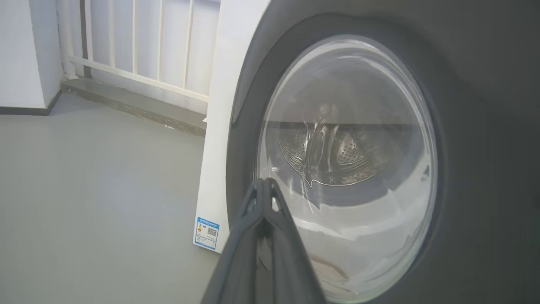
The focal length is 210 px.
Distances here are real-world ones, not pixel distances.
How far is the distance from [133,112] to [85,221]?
88.0 centimetres

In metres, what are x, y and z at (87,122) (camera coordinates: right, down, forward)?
(-0.999, -0.137, 1.118)

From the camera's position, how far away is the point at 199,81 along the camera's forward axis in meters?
1.215

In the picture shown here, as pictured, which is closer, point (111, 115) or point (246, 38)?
point (246, 38)

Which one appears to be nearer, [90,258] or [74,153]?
[90,258]

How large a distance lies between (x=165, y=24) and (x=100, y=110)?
0.686 meters

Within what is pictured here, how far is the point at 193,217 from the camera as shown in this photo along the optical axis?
2.380ft

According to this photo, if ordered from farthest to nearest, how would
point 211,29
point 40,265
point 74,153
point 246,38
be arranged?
point 211,29 → point 74,153 → point 40,265 → point 246,38

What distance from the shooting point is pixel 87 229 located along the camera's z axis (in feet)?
1.912

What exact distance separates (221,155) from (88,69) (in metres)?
1.494

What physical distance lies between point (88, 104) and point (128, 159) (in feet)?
2.532

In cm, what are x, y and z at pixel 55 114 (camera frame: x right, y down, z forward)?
(-117.9, -18.2, 109.7)

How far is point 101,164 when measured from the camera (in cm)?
84.7

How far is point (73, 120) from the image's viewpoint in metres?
1.097

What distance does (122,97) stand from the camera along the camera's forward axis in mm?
1319

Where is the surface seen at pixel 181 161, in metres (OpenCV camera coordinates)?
(-0.432, 0.067, 1.019)

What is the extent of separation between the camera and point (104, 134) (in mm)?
1066

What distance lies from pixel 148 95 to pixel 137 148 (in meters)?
0.527

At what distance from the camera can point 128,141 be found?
1.056 metres

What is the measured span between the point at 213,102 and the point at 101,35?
1.298m

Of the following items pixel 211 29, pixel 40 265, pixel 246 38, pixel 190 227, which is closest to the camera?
pixel 246 38

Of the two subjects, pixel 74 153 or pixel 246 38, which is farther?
pixel 74 153

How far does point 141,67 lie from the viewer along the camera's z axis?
1.252 m
